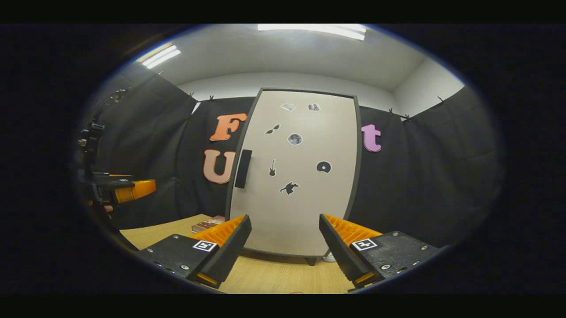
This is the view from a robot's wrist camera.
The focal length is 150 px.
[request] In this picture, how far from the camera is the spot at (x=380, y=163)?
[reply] It's roughly 84.7 centimetres from the lens.
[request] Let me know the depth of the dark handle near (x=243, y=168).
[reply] 37.3 centimetres, roughly.
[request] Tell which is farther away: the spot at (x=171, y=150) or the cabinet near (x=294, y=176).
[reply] The more distant is the spot at (x=171, y=150).
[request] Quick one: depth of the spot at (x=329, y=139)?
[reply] The spot at (x=329, y=139) sits about 37.6 centimetres away.
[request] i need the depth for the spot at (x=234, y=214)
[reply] The camera is 36.5 centimetres from the spot at (x=234, y=214).
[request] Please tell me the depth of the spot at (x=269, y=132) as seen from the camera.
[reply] 40.0 centimetres, roughly.
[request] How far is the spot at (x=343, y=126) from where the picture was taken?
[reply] I'd estimate 37.7 centimetres.
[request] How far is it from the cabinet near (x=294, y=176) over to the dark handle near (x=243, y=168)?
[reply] About 14.1 centimetres, straight-line.
